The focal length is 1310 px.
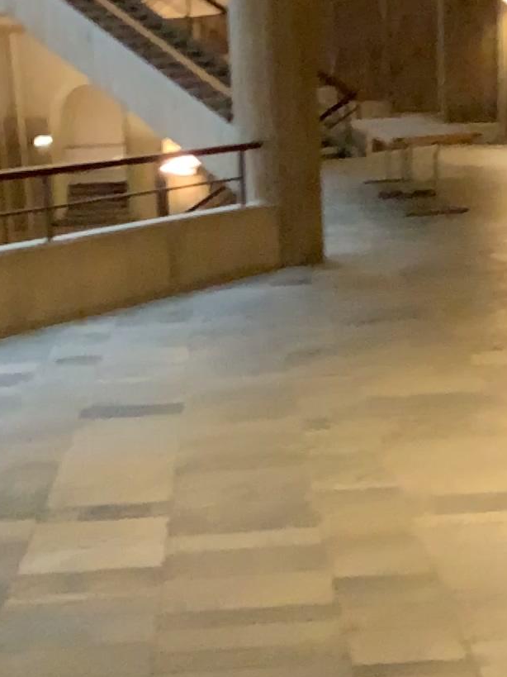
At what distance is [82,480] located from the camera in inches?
189

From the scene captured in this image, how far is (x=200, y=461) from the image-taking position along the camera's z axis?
4.96 m

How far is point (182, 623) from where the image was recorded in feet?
11.7

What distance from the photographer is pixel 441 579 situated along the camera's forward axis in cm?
375
